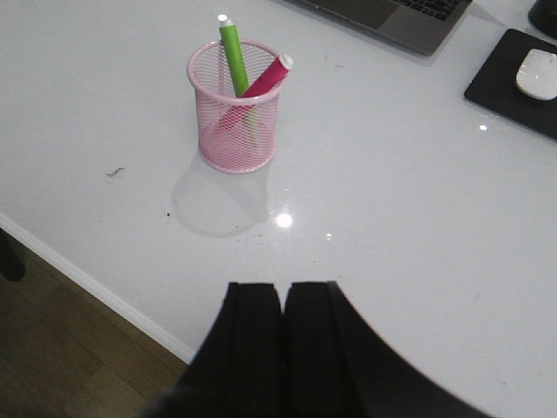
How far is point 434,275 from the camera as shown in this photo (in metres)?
0.390

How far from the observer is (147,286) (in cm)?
36.0

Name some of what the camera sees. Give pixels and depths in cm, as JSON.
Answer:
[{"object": "holder", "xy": [237, 122], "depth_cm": 38.2}]

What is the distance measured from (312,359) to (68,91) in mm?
495

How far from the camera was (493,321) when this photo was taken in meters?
0.368

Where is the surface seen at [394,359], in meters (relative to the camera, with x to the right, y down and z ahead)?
(0.023, 0.031, 0.082)

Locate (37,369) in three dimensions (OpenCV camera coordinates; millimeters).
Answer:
(-581, 416, 1054)

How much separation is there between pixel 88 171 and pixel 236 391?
397 mm

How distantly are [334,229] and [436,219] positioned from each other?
0.342 ft

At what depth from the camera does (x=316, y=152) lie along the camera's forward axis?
46.6 centimetres

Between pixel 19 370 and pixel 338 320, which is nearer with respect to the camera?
pixel 338 320

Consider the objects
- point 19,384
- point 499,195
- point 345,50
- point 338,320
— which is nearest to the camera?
point 338,320

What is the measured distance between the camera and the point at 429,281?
386 mm

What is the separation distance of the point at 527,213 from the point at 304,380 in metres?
0.439

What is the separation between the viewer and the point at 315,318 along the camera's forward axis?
0.328ft

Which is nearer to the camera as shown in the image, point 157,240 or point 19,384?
point 157,240

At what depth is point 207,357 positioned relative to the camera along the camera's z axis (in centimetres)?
8.6

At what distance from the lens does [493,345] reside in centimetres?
35.6
